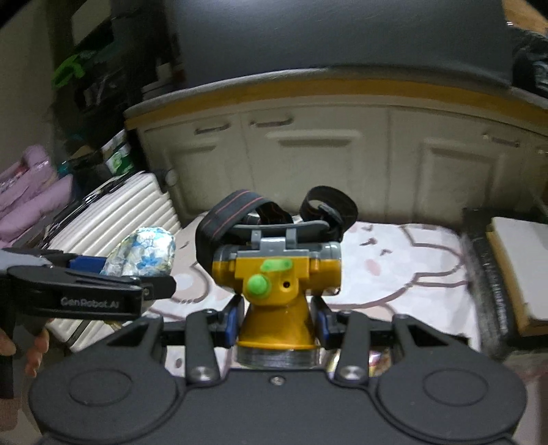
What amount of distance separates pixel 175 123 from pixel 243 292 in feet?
2.220

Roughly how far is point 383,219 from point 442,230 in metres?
0.157

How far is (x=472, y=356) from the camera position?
0.168 feet

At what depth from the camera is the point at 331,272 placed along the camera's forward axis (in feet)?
0.379

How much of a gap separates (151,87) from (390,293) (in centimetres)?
87.0

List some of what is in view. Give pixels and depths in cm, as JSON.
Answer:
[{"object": "black elastic strap", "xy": [235, 212], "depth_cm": 13.3}, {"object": "yellow headlamp", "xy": [274, 284], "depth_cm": 11.0}]

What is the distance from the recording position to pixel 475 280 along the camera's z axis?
0.371 metres

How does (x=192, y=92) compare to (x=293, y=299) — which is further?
(x=192, y=92)

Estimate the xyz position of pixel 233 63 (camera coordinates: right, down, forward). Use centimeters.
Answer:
(-10.0, -37.8, 45.4)

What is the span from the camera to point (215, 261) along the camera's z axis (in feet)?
0.420

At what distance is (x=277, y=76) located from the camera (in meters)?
0.442

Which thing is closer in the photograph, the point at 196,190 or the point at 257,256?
the point at 257,256

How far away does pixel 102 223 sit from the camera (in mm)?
474

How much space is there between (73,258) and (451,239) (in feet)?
2.230

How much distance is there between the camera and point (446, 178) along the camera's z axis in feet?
1.569

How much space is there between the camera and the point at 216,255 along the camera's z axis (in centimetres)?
13.0

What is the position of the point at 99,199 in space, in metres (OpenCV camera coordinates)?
(-0.465, -0.099, 0.533)

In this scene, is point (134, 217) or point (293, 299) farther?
point (134, 217)
